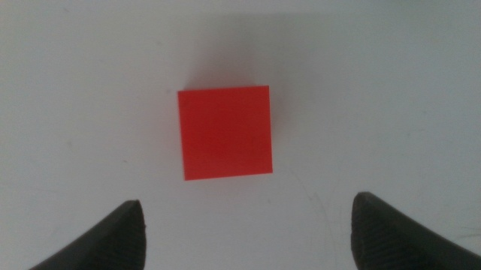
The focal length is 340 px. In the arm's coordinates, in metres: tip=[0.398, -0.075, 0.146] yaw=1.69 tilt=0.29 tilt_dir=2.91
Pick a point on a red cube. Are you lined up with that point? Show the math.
Red cube: pixel (225, 131)
Spot straight below the gripper: (238, 176)
Gap right in the image ≈ -0.005 m
Gap up in the image ≈ 0.024 m
Image right, in the arm's axes = (cos(yaw), sin(yaw)) = (cos(1.69), sin(1.69)) = (-0.119, 0.993)
Image up, in the arm's axes = (-sin(yaw), cos(yaw)) = (-0.993, -0.119)
Move = gap right × image right + gap up × image up = -0.005 × (-0.119, 0.993) + 0.024 × (-0.993, -0.119) = (-0.023, -0.008) m
Goal = tip + move = (0.398, -0.075) + (-0.023, -0.008) = (0.375, -0.083) m
Length of the move = √((-0.023)² + (-0.008)²) = 0.024 m
Lined up (within 0.02 m)? 0.024 ≥ 0.02, so no
